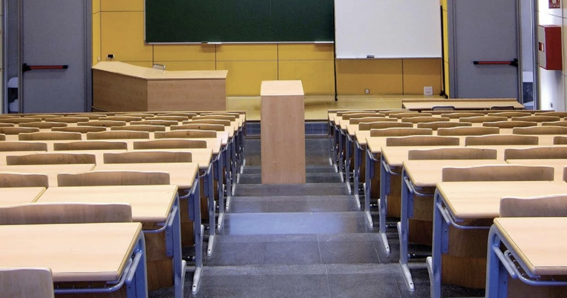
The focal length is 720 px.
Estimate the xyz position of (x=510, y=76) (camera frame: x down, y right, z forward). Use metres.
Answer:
(-1.26, 3.96, 12.49)

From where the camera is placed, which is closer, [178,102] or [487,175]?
[487,175]

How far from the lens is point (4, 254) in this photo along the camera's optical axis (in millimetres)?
2570

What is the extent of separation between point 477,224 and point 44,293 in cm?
225

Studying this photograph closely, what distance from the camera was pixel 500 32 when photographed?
12.4 meters

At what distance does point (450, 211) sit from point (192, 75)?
8.97 m

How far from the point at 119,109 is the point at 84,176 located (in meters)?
8.27

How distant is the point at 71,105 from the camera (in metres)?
12.5

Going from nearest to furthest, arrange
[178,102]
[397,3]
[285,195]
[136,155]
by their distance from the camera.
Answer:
1. [136,155]
2. [285,195]
3. [178,102]
4. [397,3]

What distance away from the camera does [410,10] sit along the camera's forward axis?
45.0 feet

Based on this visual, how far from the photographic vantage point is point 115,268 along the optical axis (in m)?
2.42

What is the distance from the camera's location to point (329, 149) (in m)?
10.2

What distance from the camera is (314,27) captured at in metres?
14.3

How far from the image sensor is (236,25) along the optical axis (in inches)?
566

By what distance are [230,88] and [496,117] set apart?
743cm

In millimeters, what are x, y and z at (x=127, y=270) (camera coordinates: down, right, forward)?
(472, -606, 2787)

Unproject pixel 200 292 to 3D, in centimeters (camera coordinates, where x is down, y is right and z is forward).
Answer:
(85, -49, 423)

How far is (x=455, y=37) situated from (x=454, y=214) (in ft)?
32.2

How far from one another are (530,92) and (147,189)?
1141 centimetres

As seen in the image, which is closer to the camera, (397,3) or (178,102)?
(178,102)

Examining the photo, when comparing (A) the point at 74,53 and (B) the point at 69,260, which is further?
(A) the point at 74,53

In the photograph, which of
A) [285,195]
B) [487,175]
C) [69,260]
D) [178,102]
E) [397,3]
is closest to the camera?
[69,260]

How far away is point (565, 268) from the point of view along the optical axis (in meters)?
2.35
